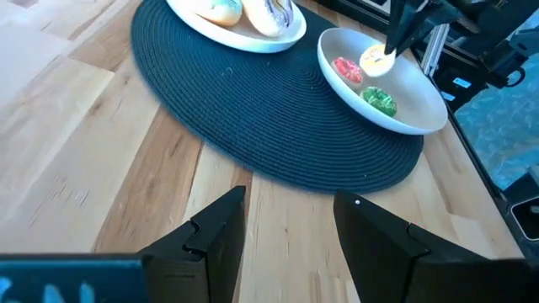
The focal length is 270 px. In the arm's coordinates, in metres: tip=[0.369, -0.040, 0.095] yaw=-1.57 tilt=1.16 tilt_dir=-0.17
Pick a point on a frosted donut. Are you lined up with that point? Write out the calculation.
Frosted donut: pixel (278, 19)
Spot straight below the gripper: (234, 280)
Offset right in the picture ≈ 0.008 m
Offset up in the picture ≈ 0.293 m
Picture right, in the arm's axes = (cos(yaw), sin(yaw)) = (cos(-1.57), sin(-1.57)) = (0.001, -1.000)
Picture up, in the arm's axes = (-sin(yaw), cos(yaw)) = (1.000, 0.001)
Move = offset right × picture right + offset up × picture up = 0.008 × (0.001, -1.000) + 0.293 × (1.000, 0.001) = (0.293, -0.008) m
New position = tip + move = (0.369, -0.040) + (0.293, -0.008) = (0.662, -0.048) m
Distance to move = √(0.293² + (-0.008)²) = 0.293 m
Lined up (within 0.02 m)? 0.293 ≥ 0.02, so no
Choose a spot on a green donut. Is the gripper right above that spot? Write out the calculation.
Green donut: pixel (375, 96)
Spot straight below the gripper: (234, 280)
Offset right in the picture ≈ 0.143 m
Offset up in the picture ≈ 0.224 m
Picture right, in the arm's axes = (cos(yaw), sin(yaw)) = (cos(-1.57), sin(-1.57)) = (0.001, -1.000)
Picture up, in the arm's axes = (-sin(yaw), cos(yaw)) = (1.000, 0.001)
Move = offset right × picture right + offset up × picture up = 0.143 × (0.001, -1.000) + 0.224 × (1.000, 0.001) = (0.224, -0.143) m
New position = tip + move = (0.369, -0.040) + (0.224, -0.143) = (0.593, -0.183) m
Distance to move = √(0.224² + (-0.143)²) = 0.266 m
Lined up (within 0.02 m)? 0.266 ≥ 0.02, so no
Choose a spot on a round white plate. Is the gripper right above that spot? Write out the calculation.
Round white plate: pixel (238, 36)
Spot straight below the gripper: (234, 280)
Offset right in the picture ≈ -0.034 m
Offset up in the picture ≈ 0.241 m
Picture right, in the arm's axes = (cos(yaw), sin(yaw)) = (cos(-1.57), sin(-1.57)) = (0.001, -1.000)
Picture up, in the arm's axes = (-sin(yaw), cos(yaw)) = (1.000, 0.001)
Move = offset right × picture right + offset up × picture up = -0.034 × (0.001, -1.000) + 0.241 × (1.000, 0.001) = (0.241, 0.034) m
New position = tip + move = (0.369, -0.040) + (0.241, 0.034) = (0.610, -0.006) m
Distance to move = √(0.241² + 0.034²) = 0.243 m
Lined up (within 0.02 m)? 0.243 ≥ 0.02, so no
